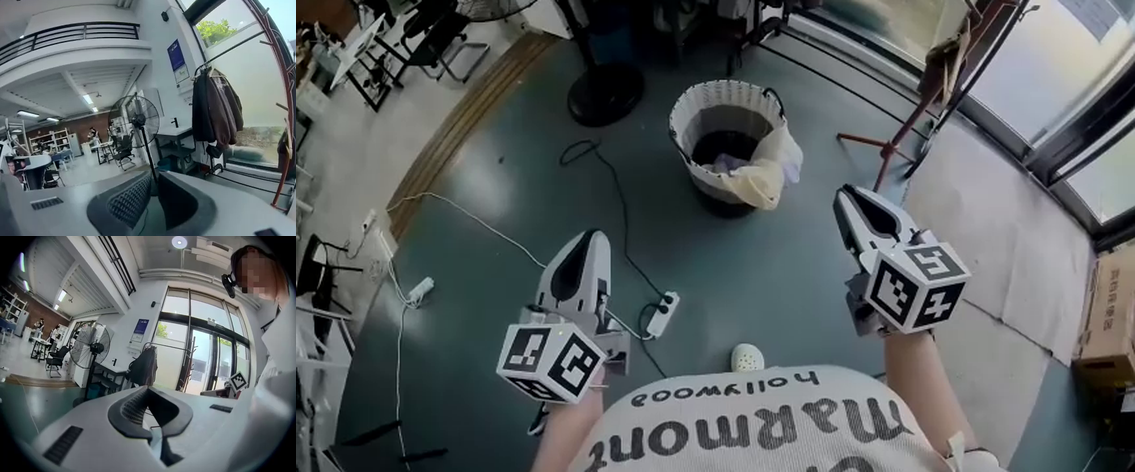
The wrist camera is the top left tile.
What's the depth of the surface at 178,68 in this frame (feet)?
4.9 feet.

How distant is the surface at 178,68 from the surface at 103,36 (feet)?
6.5 feet.

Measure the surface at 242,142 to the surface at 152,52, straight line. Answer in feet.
7.9 feet.

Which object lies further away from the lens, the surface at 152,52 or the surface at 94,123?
The surface at 94,123.

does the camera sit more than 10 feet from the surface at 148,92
No.

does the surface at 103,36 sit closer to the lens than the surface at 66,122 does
Yes.

